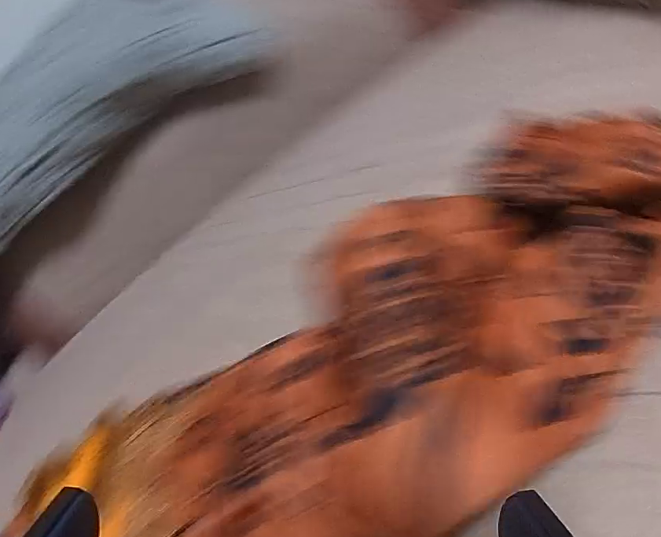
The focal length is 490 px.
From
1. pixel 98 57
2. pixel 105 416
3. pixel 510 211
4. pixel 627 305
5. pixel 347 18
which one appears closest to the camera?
pixel 627 305

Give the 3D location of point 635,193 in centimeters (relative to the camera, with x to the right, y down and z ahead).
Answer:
(14.9, -4.2, 20.2)

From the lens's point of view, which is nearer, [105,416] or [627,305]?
[627,305]

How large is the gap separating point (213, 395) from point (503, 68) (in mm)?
385

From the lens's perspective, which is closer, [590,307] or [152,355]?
[590,307]

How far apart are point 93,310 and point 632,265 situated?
0.635 meters

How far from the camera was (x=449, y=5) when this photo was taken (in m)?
0.583

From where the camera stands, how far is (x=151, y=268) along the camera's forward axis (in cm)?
57.6

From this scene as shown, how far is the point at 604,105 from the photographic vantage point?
30.7 centimetres

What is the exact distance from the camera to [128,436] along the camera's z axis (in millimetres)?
335

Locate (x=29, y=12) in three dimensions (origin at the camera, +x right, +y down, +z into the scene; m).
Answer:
(-0.504, -0.479, 0.642)

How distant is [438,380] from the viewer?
183 millimetres

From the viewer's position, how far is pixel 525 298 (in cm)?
21.8

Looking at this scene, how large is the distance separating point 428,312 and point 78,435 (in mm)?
389

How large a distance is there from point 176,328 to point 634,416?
381 millimetres

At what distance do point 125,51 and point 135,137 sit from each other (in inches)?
4.49

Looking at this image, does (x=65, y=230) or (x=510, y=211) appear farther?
(x=65, y=230)

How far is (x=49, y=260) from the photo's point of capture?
57.4cm

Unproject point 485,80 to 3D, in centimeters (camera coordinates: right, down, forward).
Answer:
(14.6, -18.1, 41.8)

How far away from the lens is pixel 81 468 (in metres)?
0.345

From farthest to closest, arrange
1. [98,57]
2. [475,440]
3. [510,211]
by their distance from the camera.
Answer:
[98,57], [510,211], [475,440]

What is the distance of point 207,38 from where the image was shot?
1.630 ft

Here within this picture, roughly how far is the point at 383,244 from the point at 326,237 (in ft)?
0.503
